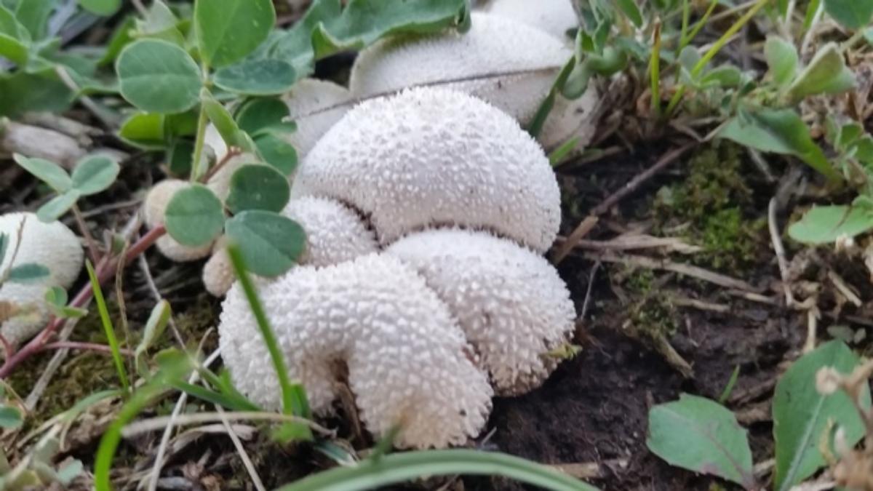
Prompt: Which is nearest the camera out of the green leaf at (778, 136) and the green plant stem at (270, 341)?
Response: green plant stem

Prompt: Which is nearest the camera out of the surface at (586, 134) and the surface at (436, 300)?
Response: surface at (436, 300)

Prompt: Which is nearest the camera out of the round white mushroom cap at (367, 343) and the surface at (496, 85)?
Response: round white mushroom cap at (367, 343)

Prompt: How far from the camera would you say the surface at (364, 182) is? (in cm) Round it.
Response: 21

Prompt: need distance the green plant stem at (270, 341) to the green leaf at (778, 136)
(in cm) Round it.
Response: 10

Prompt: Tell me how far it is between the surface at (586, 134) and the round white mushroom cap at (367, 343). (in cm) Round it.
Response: 8

